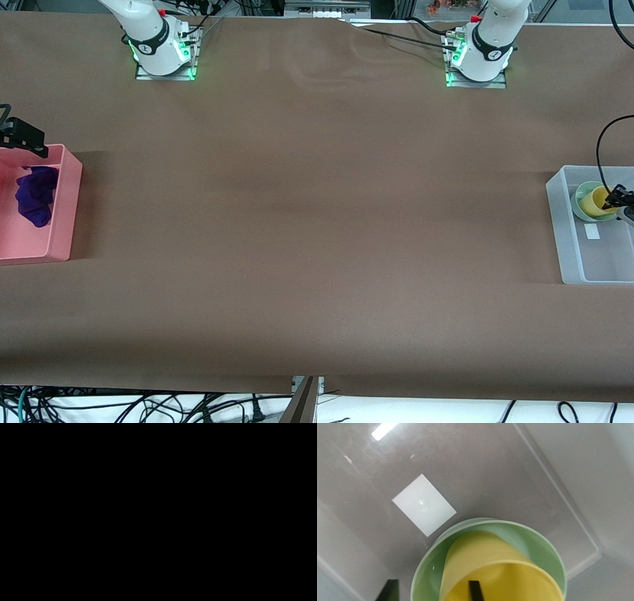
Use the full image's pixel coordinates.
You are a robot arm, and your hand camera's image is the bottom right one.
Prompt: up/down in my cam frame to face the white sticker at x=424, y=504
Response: up

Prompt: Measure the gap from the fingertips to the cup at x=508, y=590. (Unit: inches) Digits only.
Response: 2.8

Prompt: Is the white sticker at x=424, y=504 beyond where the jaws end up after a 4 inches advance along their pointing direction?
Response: no

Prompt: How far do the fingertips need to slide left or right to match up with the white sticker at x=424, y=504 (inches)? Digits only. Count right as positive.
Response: -0.4

